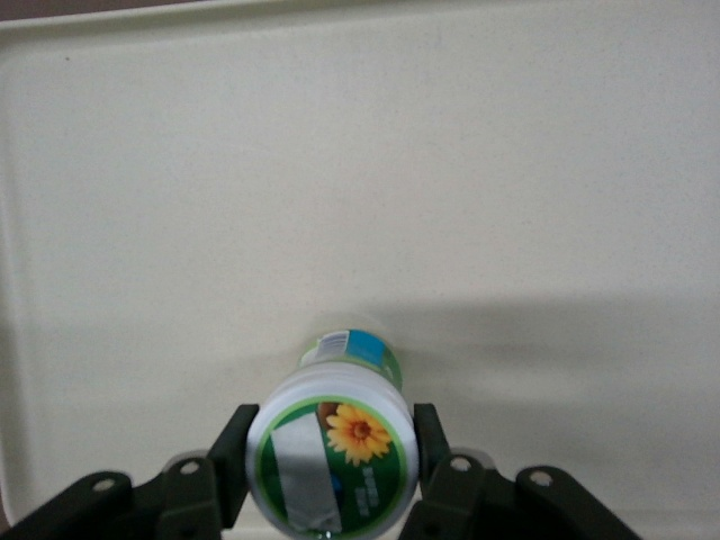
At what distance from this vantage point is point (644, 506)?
210 mm

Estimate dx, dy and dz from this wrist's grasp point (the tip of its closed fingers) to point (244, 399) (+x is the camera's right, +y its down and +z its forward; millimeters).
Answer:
(-52, 13, 66)

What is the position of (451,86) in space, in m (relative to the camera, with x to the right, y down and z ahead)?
(0.040, -0.086, 0.200)

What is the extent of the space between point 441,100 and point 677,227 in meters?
0.12

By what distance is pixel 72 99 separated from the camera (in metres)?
0.21

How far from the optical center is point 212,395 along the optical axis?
0.728 ft

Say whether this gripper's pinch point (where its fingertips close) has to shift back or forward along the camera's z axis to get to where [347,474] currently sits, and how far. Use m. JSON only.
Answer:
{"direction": "back", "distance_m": 0.027}

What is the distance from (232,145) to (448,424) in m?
0.17

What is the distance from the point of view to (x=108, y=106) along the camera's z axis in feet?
0.70

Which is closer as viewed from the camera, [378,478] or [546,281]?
[378,478]

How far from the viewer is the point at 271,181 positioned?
0.21 m

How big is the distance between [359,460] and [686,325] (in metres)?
0.17

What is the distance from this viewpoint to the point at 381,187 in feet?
0.68

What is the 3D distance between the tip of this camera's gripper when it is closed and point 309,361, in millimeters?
23

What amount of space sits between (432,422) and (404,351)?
84 millimetres

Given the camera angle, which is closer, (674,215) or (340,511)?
(340,511)

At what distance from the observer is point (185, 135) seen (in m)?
0.21

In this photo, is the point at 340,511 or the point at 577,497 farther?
the point at 340,511

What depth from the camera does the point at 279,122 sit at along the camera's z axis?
0.21 m

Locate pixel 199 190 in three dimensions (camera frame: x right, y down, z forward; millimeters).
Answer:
(-82, -39, 213)

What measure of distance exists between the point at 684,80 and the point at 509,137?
0.261ft

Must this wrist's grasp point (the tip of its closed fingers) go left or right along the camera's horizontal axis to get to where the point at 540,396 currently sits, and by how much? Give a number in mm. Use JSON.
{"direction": "right", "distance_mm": 95}

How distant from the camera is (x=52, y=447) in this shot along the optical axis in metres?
0.23

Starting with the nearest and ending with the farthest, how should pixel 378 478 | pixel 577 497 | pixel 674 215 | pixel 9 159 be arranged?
pixel 577 497 < pixel 378 478 < pixel 674 215 < pixel 9 159

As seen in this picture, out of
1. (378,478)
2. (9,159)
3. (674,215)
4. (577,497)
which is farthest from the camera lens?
(9,159)

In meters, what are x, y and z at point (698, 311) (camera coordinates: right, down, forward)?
(0.155, 0.019, 0.200)

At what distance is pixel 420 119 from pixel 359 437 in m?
0.14
